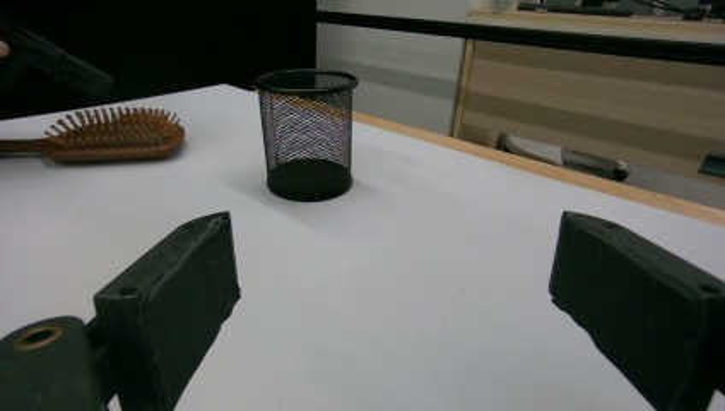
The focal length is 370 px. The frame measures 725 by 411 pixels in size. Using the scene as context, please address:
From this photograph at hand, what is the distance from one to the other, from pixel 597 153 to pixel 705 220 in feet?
3.376

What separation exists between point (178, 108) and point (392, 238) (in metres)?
0.443

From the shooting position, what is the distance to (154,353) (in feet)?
0.204

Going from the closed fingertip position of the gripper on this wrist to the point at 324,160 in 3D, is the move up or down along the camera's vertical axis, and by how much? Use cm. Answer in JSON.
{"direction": "up", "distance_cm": 4.5}

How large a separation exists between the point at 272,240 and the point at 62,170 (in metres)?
0.254

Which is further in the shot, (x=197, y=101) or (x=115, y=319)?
(x=197, y=101)

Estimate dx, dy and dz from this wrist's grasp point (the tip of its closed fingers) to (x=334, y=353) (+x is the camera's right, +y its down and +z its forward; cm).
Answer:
(-2.3, 7.1, 8.1)

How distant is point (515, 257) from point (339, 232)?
13.3 centimetres

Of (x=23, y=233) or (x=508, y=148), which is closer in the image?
(x=23, y=233)

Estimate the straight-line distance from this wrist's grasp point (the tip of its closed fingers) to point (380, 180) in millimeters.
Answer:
264

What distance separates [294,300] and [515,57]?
1355mm

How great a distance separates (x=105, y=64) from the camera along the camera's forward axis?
1224 mm

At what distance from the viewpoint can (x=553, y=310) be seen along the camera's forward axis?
22.5 centimetres

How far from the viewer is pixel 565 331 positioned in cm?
21.2

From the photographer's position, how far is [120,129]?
1.330 ft

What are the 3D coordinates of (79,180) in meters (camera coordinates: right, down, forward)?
(-0.267, -0.023, 0.349)

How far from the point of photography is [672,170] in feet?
3.781

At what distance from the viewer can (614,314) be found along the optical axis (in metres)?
0.077

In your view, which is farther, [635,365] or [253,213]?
[253,213]

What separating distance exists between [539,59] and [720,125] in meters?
0.534

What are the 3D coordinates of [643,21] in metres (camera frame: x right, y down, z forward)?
(0.849, -0.552, 1.110)

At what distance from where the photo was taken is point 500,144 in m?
2.019

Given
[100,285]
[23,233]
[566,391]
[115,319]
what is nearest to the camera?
[115,319]

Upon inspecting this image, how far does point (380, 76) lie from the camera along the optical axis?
1632 mm

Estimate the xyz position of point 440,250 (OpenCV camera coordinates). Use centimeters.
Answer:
(5.8, 3.4, 27.5)

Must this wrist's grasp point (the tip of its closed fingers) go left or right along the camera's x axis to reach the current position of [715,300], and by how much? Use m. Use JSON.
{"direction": "right", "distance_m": 0.047}

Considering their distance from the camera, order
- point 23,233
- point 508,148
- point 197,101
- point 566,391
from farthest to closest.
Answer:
point 508,148, point 197,101, point 23,233, point 566,391
